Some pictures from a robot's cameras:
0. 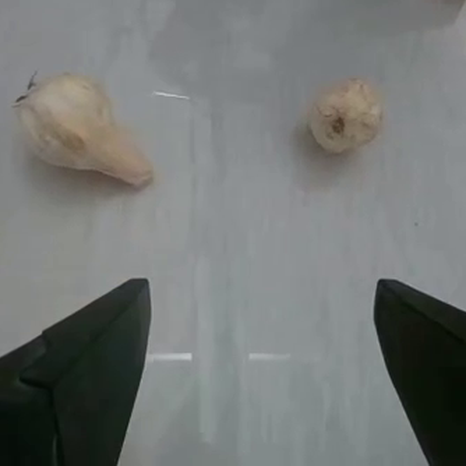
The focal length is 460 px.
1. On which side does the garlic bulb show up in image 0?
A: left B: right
A
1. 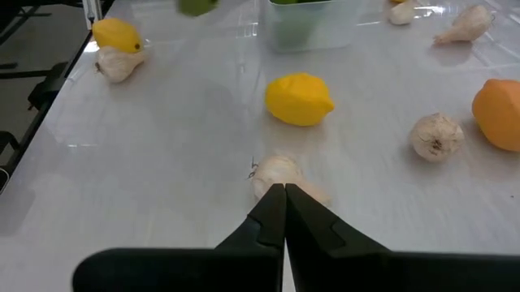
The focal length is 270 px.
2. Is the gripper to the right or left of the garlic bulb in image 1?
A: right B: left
A
